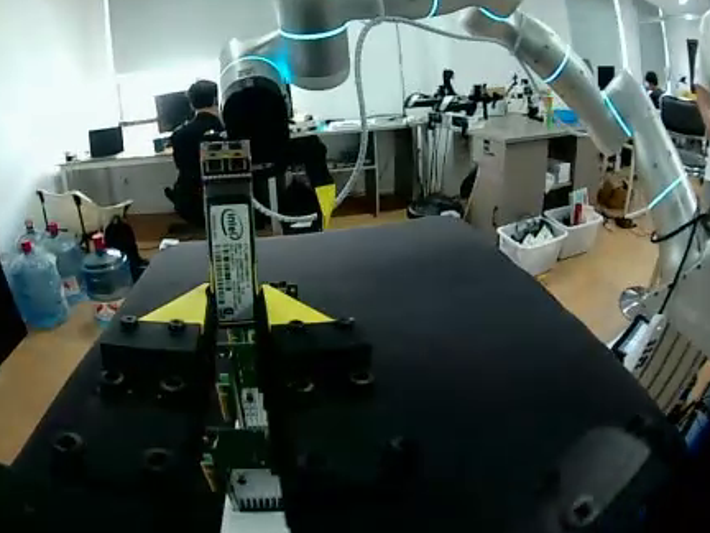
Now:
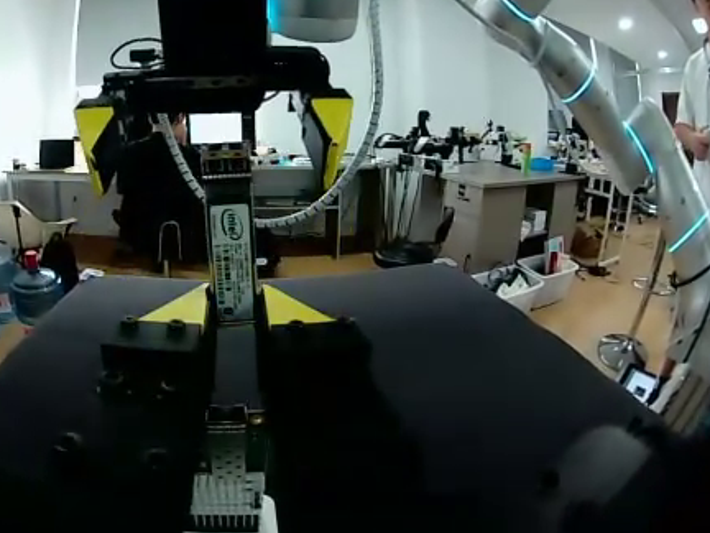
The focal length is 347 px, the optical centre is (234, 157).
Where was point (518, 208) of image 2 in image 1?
[541, 160]
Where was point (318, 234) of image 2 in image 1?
[358, 194]
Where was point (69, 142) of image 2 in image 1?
[117, 129]
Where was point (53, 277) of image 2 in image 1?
[119, 255]
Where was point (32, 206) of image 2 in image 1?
[90, 193]
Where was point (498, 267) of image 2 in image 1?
[525, 218]
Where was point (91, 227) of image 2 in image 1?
[146, 206]
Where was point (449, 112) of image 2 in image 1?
[475, 68]
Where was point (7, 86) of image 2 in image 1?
[50, 85]
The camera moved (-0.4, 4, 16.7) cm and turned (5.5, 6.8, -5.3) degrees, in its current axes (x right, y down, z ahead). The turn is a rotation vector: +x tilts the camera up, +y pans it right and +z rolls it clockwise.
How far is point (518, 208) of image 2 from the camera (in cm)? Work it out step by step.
Match in image 1: (541, 160)
Lens distortion: too large to triangulate
Estimated depth ≈ 147.1 cm
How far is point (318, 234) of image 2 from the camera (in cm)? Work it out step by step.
Match in image 1: (358, 194)
Lens distortion: small
With the camera's turn undone = (358, 194) rotated by (-5.5, -6.8, 5.3) degrees = (310, 236)
Parallax in x = 310 - 318 = -8 px, too small to triangulate
Estimated depth ≈ 294.8 cm
